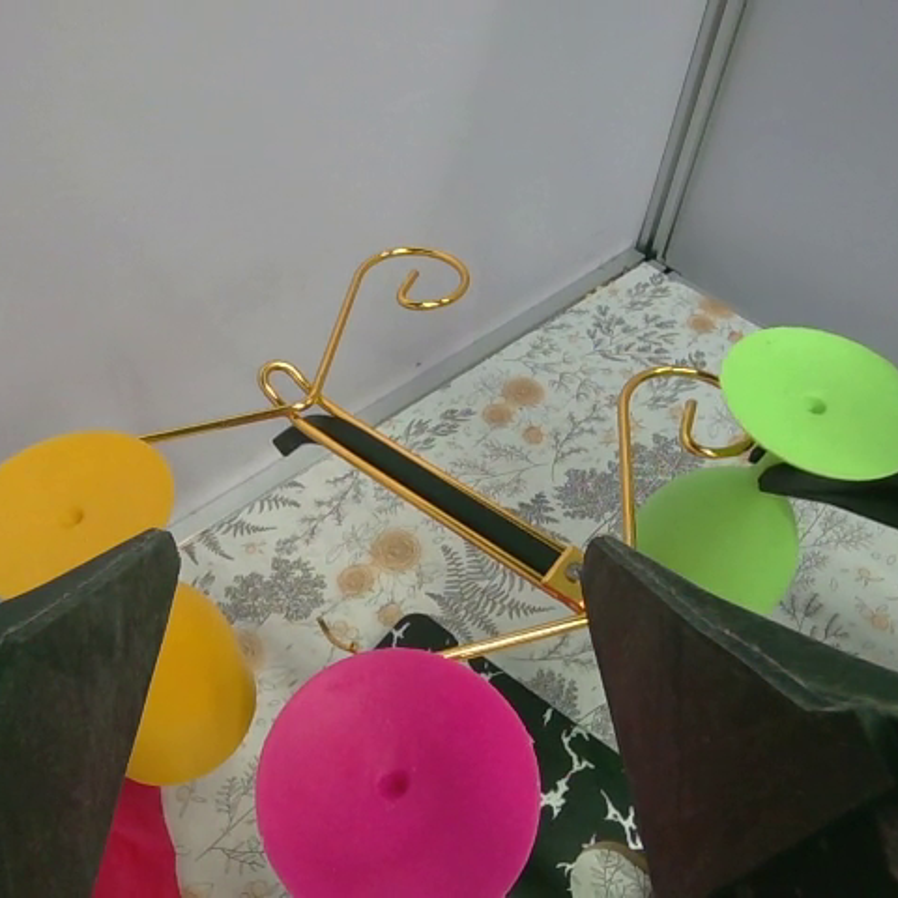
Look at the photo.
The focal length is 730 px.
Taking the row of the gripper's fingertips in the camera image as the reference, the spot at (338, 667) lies below it.
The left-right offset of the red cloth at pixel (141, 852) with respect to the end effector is 14 centimetres left.
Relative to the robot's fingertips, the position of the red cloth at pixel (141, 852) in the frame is lower.
